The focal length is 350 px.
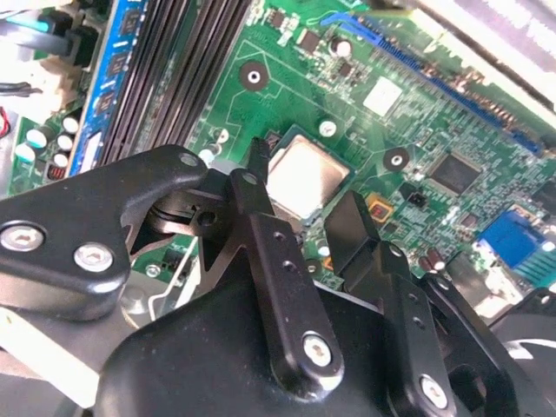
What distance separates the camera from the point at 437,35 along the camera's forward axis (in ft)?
0.227

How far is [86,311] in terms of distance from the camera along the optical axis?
0.205 ft

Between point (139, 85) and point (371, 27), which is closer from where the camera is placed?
point (371, 27)

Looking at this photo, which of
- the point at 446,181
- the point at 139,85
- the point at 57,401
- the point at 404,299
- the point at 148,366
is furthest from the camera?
the point at 57,401

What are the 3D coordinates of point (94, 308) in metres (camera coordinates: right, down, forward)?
(-0.034, 0.019, 0.063)

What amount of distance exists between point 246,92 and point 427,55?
7.4cm

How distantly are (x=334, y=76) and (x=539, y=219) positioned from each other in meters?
0.131

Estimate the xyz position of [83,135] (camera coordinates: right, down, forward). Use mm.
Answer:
(-68, -25, 121)

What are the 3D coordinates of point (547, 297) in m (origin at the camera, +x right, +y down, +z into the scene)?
(0.102, 0.035, 0.128)

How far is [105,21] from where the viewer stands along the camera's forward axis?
0.404ft

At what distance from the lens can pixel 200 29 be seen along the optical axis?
12.8cm

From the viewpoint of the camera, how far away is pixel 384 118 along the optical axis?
150mm

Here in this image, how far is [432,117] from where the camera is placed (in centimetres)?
15.0

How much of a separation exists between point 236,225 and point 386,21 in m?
0.067

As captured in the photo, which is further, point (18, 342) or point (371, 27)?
point (371, 27)

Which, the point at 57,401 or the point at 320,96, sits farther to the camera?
the point at 57,401

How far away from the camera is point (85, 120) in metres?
0.116

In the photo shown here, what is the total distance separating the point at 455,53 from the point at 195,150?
11.3 centimetres

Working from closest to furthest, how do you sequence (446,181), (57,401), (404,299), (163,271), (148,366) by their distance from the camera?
(148,366), (404,299), (446,181), (163,271), (57,401)

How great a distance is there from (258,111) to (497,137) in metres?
0.108

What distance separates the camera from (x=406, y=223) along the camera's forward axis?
0.178 metres

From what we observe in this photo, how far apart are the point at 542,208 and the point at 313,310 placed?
0.528ft

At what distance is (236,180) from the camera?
0.363 ft
